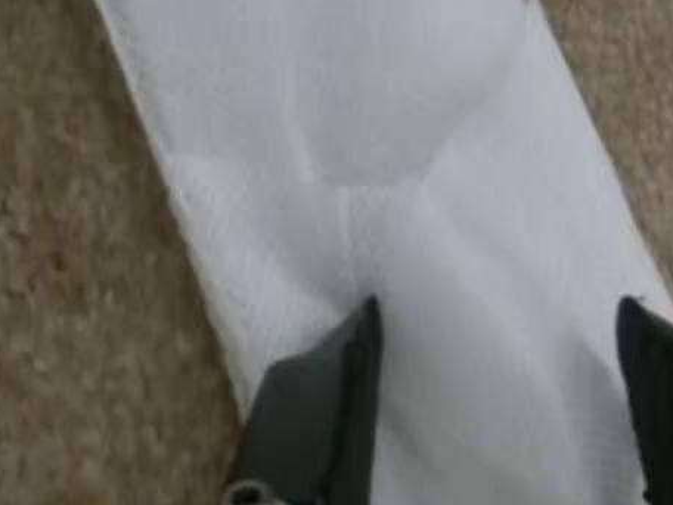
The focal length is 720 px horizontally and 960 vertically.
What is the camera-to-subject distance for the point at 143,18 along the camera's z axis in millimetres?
139

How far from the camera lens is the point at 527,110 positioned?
5.93 inches

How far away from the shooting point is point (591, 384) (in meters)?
0.138

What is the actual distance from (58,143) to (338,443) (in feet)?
0.211

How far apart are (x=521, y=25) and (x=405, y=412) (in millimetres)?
69

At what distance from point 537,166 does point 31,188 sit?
0.307 ft

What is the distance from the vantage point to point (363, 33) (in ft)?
0.506

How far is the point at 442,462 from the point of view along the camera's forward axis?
0.436ft

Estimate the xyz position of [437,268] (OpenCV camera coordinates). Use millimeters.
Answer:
(20, 2, 139)

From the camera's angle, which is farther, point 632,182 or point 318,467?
point 632,182

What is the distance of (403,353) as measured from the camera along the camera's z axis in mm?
133

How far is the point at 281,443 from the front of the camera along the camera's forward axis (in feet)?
0.308

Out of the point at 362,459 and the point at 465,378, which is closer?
the point at 362,459

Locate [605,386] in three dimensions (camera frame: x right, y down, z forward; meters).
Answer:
(0.054, 0.020, 0.139)

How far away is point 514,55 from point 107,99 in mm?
80

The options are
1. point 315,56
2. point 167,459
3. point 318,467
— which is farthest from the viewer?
point 315,56

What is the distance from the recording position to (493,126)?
0.149 meters

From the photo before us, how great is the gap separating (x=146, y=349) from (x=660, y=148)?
0.438 ft

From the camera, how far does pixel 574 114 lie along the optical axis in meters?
0.154

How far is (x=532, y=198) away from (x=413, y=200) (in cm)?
2.5

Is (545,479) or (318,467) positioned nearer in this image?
(318,467)

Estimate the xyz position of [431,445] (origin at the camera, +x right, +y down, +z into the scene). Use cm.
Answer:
(1.8, 2.7, 13.3)

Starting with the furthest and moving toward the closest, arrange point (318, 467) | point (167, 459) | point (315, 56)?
point (315, 56), point (167, 459), point (318, 467)
